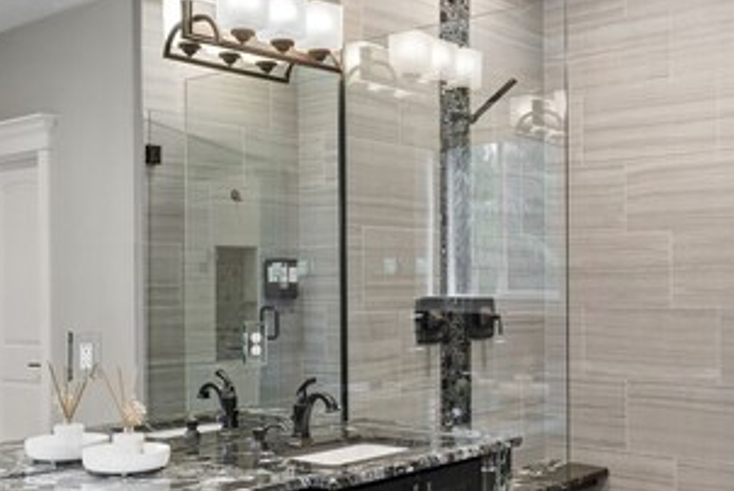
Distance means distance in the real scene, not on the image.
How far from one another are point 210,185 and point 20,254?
0.88m

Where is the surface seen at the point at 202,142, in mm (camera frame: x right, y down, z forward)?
(-548, -340, 3391)

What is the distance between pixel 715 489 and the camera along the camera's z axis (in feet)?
13.8

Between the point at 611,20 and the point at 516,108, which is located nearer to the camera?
the point at 516,108

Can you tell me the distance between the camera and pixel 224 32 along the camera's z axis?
343cm

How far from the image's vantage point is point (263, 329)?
3.64m

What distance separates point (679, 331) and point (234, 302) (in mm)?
1982

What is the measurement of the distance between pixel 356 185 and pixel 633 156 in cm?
138

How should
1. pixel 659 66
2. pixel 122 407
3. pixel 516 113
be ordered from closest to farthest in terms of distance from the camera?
pixel 122 407 < pixel 516 113 < pixel 659 66

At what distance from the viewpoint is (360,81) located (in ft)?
12.6

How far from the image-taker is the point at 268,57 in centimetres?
363

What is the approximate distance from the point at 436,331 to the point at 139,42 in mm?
1533

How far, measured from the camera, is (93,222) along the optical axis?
9.50 feet

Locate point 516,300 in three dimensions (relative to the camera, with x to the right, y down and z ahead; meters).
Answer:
(0.53, 0.20, 3.62)

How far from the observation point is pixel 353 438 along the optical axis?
344cm

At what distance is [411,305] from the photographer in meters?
3.86

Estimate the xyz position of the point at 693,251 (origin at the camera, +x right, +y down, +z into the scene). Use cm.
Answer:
(138, 3, 432)

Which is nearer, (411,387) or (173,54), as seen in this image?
(173,54)

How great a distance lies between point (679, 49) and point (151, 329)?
2.62 metres

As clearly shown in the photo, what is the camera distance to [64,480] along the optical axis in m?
2.59

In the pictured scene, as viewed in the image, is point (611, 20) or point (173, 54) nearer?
point (173, 54)

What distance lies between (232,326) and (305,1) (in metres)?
1.18

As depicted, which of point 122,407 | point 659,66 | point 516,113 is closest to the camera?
point 122,407
